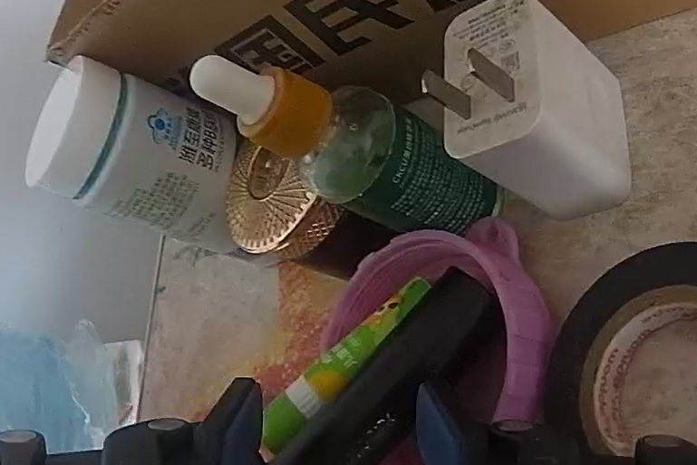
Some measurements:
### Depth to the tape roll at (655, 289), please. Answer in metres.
Maybe 0.14 metres.

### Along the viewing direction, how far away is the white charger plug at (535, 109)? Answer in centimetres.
Estimated at 14 centimetres.

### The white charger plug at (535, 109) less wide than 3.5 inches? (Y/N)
Y.

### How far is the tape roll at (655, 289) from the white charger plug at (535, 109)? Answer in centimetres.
roughly 5 centimetres

